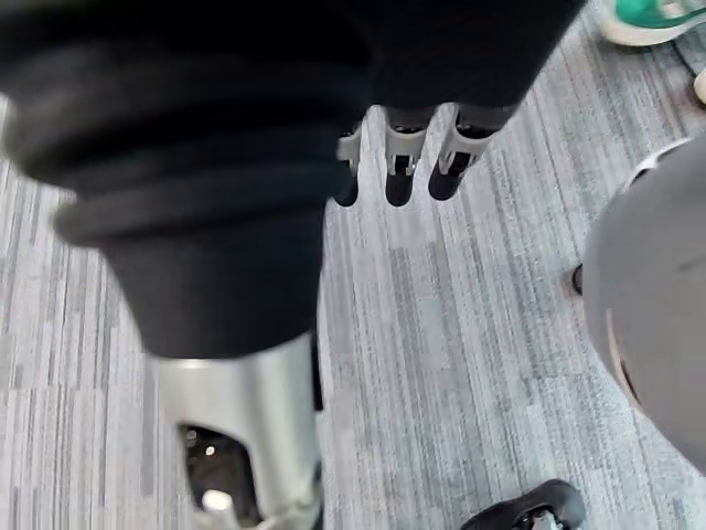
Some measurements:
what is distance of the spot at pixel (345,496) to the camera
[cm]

52.9

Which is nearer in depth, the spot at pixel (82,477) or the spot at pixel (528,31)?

spot at pixel (528,31)

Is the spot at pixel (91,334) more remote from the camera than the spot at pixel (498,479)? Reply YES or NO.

YES

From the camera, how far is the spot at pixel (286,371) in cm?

5.6

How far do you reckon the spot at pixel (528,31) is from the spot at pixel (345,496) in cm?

61.4

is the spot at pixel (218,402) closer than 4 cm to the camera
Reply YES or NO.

NO

